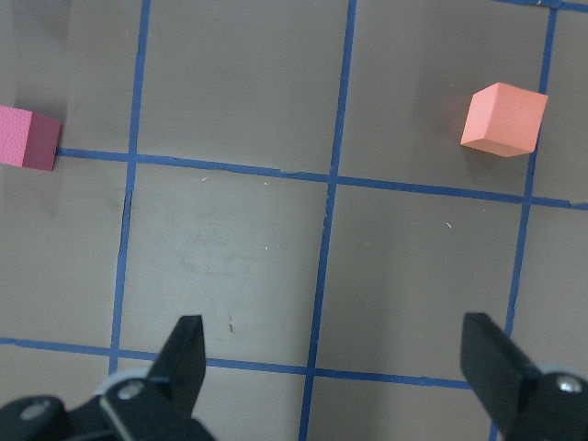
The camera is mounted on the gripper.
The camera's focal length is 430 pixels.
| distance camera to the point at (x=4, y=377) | 51.7 cm |
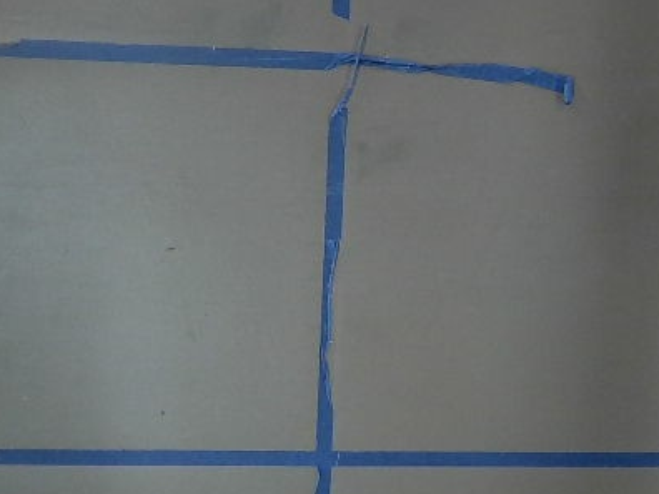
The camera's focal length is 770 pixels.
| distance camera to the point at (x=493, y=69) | 43.4 cm |
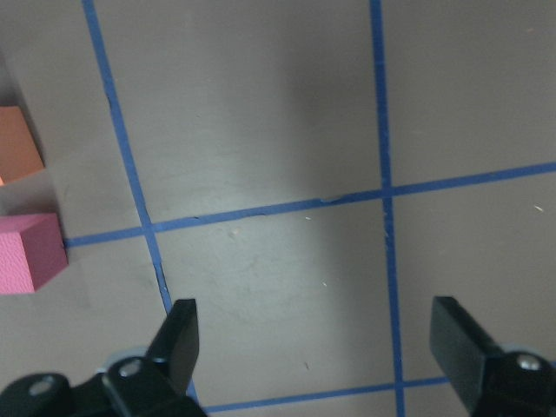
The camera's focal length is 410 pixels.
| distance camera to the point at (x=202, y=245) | 41.4 cm |
